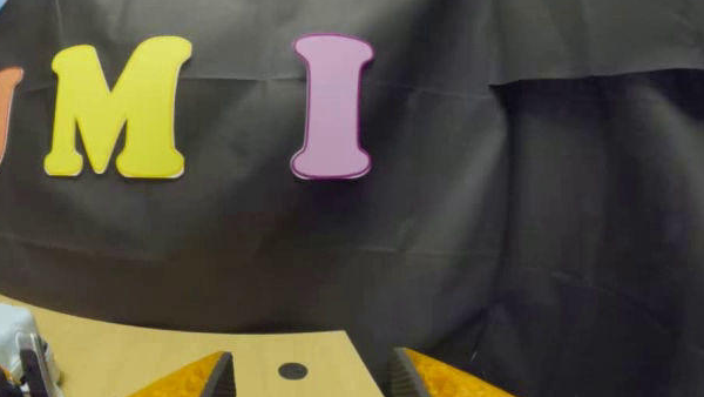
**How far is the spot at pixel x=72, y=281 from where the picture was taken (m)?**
About 0.650 metres.

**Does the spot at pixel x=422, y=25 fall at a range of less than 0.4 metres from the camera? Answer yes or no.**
No.

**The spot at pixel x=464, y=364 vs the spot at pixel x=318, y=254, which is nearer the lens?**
The spot at pixel x=318, y=254.

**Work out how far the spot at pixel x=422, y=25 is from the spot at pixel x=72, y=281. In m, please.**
About 0.987 metres.

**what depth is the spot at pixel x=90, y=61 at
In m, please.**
About 0.594 metres.

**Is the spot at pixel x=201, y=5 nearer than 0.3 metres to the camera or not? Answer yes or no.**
No.

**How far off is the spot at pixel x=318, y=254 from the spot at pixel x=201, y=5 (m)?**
About 0.618 metres.

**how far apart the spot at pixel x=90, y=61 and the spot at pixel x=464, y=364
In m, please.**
About 1.194 metres.

